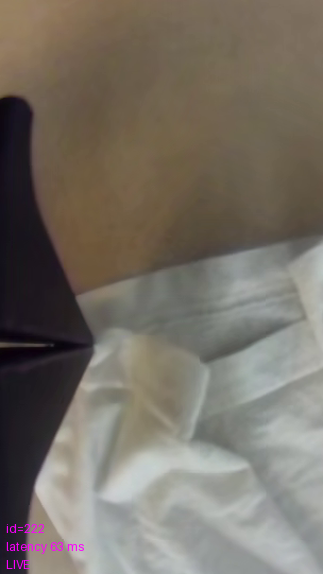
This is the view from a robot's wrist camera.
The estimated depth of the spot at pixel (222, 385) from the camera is 0.129 metres.
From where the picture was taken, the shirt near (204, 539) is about 0.128 metres away.
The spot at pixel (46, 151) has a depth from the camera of 0.133 metres.
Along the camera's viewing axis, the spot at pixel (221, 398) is 0.129 metres out.
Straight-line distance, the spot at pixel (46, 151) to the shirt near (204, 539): 0.173 metres.
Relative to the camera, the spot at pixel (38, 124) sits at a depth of 0.133 metres.
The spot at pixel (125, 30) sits 0.132 metres from the camera.
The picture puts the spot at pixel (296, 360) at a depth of 0.130 metres.
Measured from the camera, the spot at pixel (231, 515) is 0.126 metres away.
